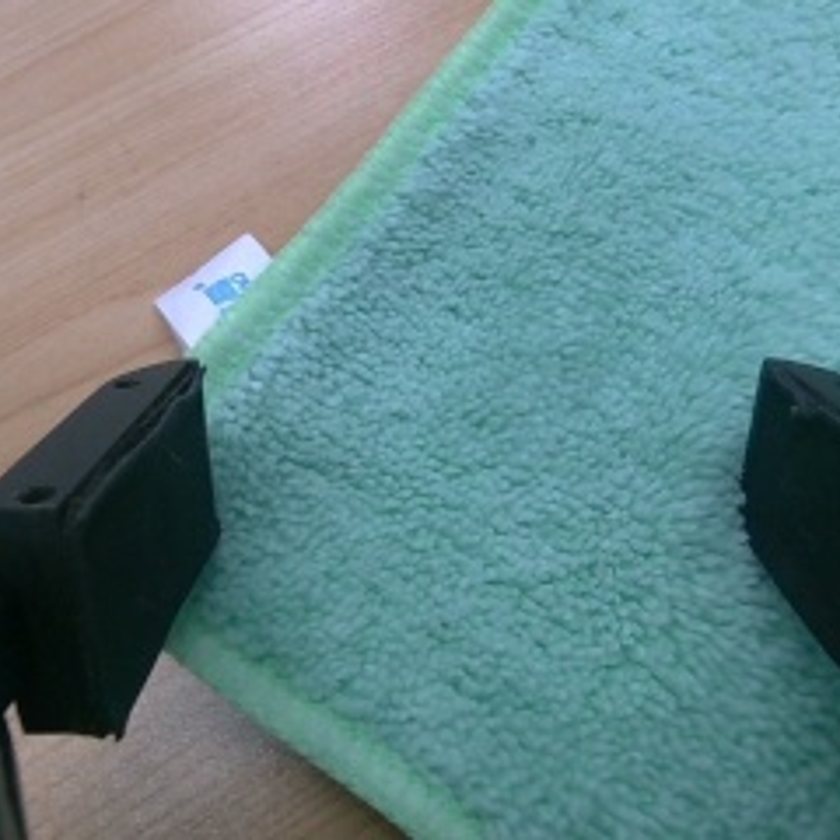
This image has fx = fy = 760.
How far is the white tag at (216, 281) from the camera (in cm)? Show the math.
Physical size ≈ 2.1 cm
Endpoints: (172, 326), (256, 242)
Apparent size = √((256 − 172)² + (326 − 242)²) = 119 px
Distance from the camera = focal length × physical size / apparent size = 760 × 2.1 / 119 = 13.4 cm
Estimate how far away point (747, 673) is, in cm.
9.0
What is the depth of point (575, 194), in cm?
11.8
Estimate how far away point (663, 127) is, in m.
0.122
